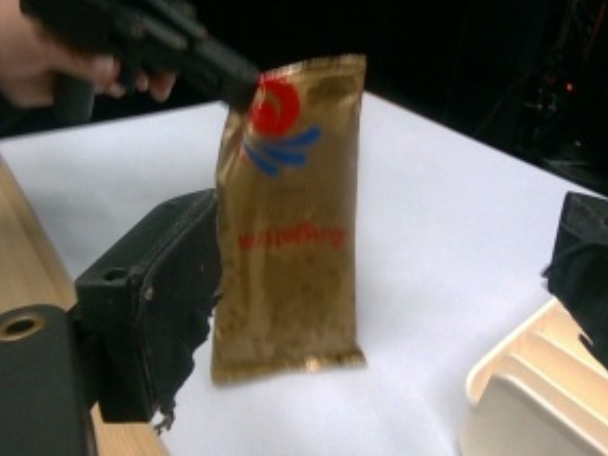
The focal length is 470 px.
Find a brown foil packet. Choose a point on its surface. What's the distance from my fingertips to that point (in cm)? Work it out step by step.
Where the fingertips would meet: pixel (376, 234), depth ≈ 11.2 cm
Brown foil packet: pixel (285, 315), depth ≈ 28.3 cm
Forward = object depth − fingertip depth = 28.3 − 11.2 = 17.1 cm
Right of the fingertips ≈ -4.1 cm
Down from the fingertips ≈ 6.2 cm
Distance = √(forward² + right² + down²) = √(17.1² + (-4.1)² + 6.2²) = 18.6 cm
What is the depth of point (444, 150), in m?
0.595
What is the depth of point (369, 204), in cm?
47.1
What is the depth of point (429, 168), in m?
0.549
